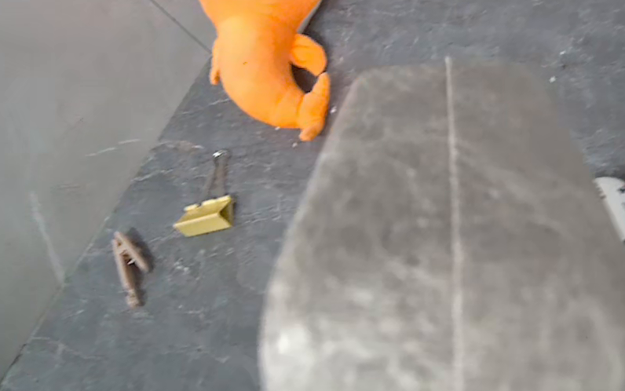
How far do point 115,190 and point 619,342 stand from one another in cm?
69.7

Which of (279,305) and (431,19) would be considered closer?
(279,305)

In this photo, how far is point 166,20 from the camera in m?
0.674

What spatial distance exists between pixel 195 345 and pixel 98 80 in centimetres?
31.1

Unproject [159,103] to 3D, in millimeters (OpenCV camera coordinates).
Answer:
(-173, -106, 701)

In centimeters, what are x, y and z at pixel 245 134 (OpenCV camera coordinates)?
(-6.0, -5.8, 55.7)

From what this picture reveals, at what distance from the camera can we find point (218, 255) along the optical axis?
516 mm

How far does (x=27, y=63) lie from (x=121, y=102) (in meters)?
0.096

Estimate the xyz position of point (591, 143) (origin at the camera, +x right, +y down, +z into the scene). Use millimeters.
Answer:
(202, -34, 348)

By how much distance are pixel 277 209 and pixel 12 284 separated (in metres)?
0.325

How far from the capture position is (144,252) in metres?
0.571

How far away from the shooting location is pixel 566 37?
0.388 meters

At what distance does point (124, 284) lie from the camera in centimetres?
55.3

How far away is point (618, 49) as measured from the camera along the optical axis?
1.177 ft

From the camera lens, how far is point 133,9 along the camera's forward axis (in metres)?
0.646

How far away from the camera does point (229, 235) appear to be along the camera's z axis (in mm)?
518

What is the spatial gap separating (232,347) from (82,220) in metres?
0.299

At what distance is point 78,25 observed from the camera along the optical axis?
2.027 ft

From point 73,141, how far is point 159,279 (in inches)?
7.90
